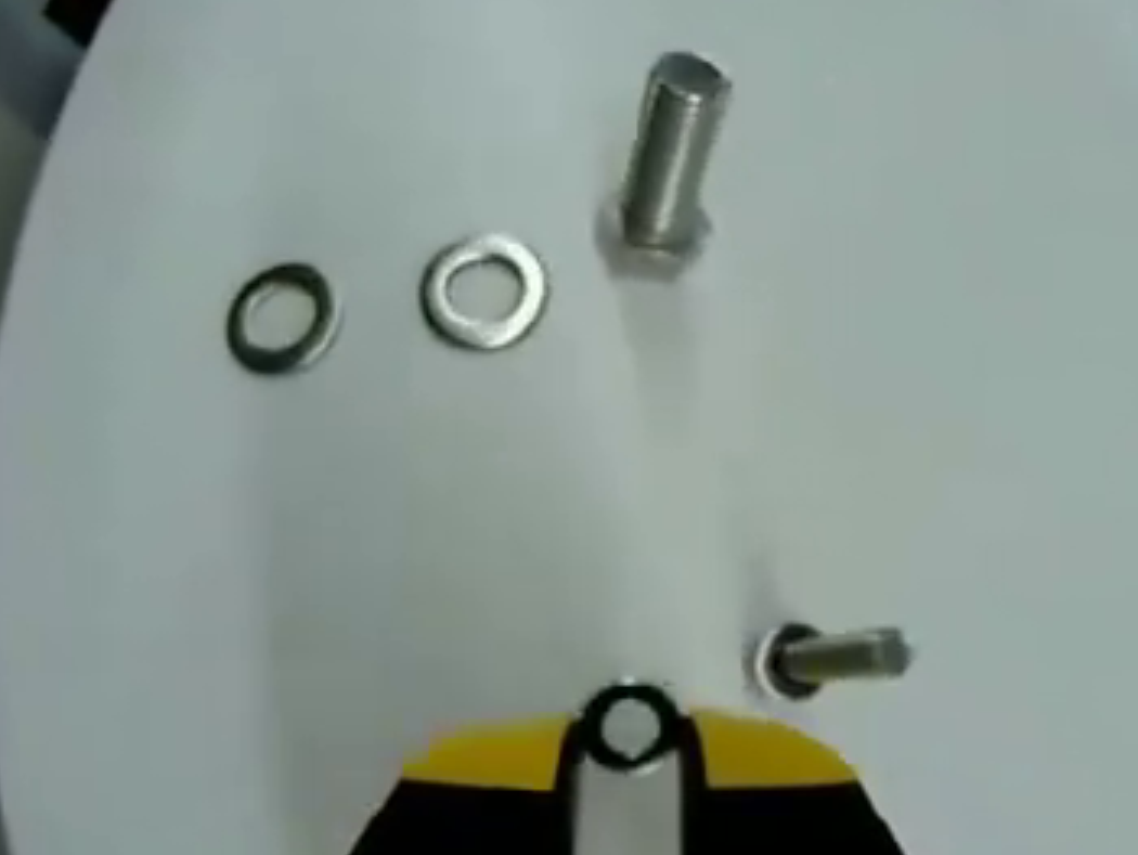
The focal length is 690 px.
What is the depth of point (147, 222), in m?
0.188
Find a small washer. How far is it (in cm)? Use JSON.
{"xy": [466, 333], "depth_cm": 18.2}
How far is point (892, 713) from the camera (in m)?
0.158
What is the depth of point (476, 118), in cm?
21.1
